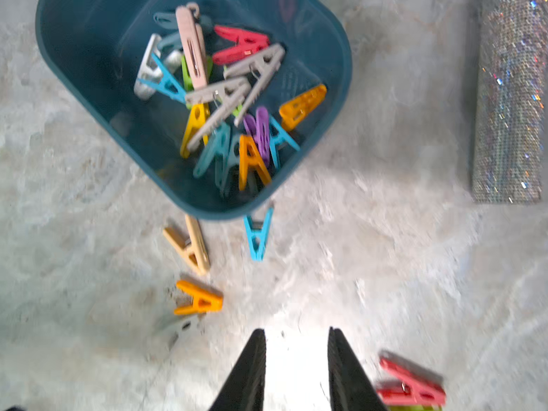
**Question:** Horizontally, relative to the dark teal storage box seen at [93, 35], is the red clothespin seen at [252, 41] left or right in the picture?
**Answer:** right

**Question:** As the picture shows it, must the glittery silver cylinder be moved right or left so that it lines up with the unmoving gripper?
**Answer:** left

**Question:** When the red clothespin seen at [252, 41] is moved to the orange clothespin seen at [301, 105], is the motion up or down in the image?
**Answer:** down

